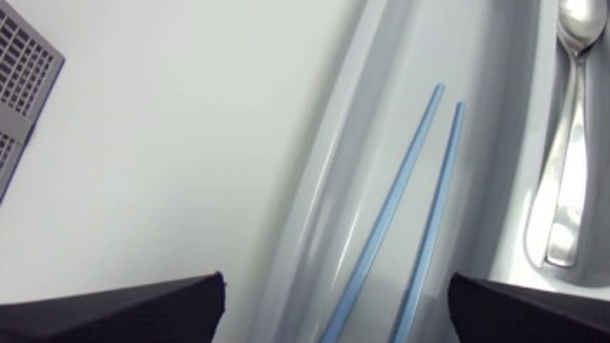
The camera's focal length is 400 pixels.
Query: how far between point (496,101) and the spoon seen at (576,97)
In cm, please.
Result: 5.2 cm
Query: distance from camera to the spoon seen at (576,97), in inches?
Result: 7.4 in
